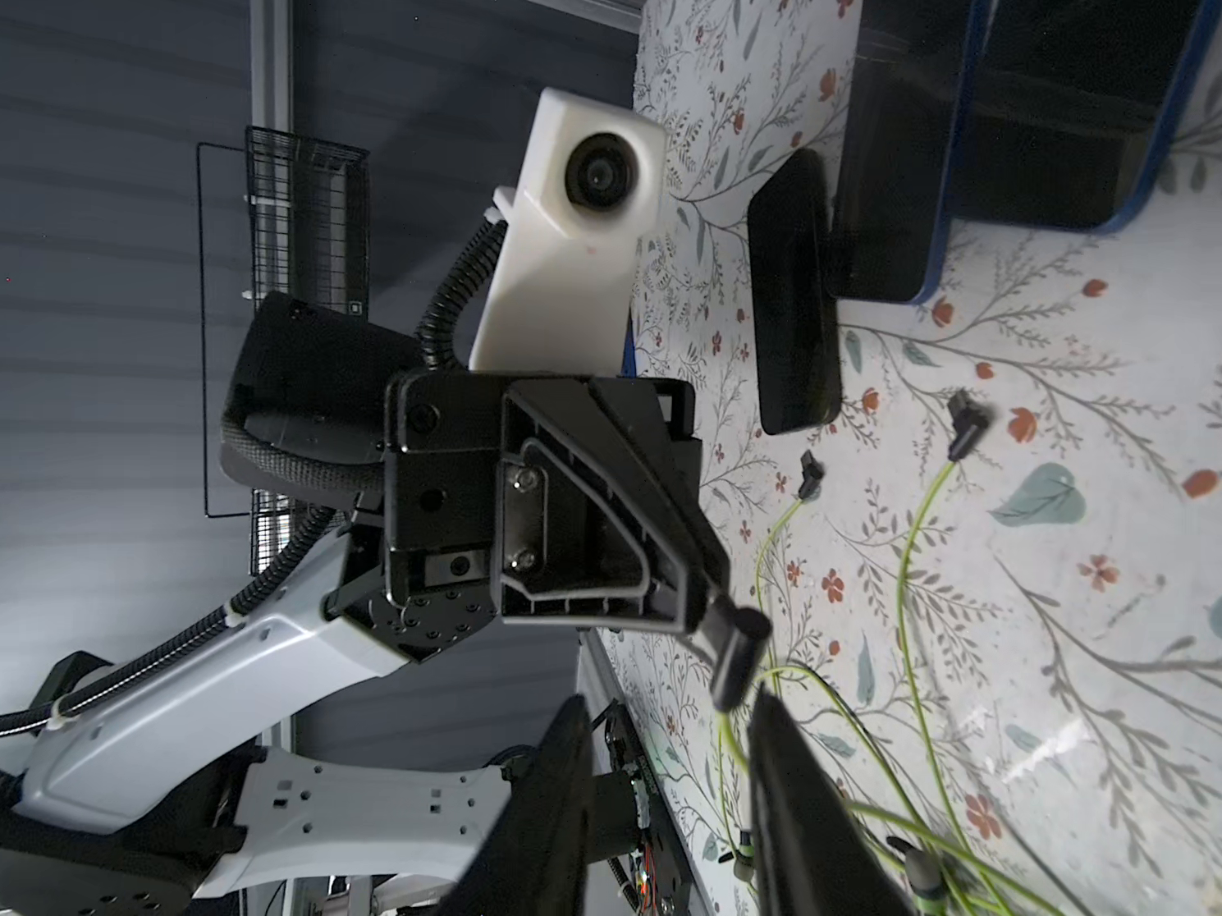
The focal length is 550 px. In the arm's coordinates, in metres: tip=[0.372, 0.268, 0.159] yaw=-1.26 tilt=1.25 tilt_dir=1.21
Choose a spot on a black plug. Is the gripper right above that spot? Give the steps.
Black plug: pixel (737, 643)
Where the gripper would land: (1180, 654)
Gap right in the image ≈ 0.006 m, ignoring height (the point only appears left of the landing spot because of the viewpoint)
Gap up in the image ≈ 0.014 m
Image right, in the arm's axes = (cos(yaw), sin(yaw)) = (cos(-1.26), sin(-1.26)) = (0.306, -0.952)
Image up, in the arm's axes = (-sin(yaw), cos(yaw)) = (0.952, 0.306)
Move = gap right × image right + gap up × image up = 0.006 × (0.306, -0.952) + 0.014 × (0.952, 0.306) = (0.015, -0.001) m
New position = tip + move = (0.372, 0.268) + (0.015, -0.001) = (0.387, 0.267) m
Distance to move = √(0.015² + (-0.001)²) = 0.015 m
Lined up (within 0.02 m)? 0.015 < 0.02, so yes
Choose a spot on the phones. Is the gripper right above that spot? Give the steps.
Phones: pixel (797, 298)
Where the gripper would land: (1180, 654)
Gap right in the image ≈ -0.153 m
Gap up in the image ≈ 0.146 m
Image right, in the arm's axes = (cos(yaw), sin(yaw)) = (cos(-1.26), sin(-1.26)) = (0.306, -0.952)
Image up, in the arm's axes = (-sin(yaw), cos(yaw)) = (0.952, 0.306)
Move = gap right × image right + gap up × image up = -0.153 × (0.306, -0.952) + 0.146 × (0.952, 0.306) = (0.092, 0.190) m
New position = tip + move = (0.372, 0.268) + (0.092, 0.190) = (0.464, 0.458) m
Distance to move = √(0.092² + 0.190²) = 0.211 m
Lined up (within 0.02 m)? 0.211 ≥ 0.02, so no
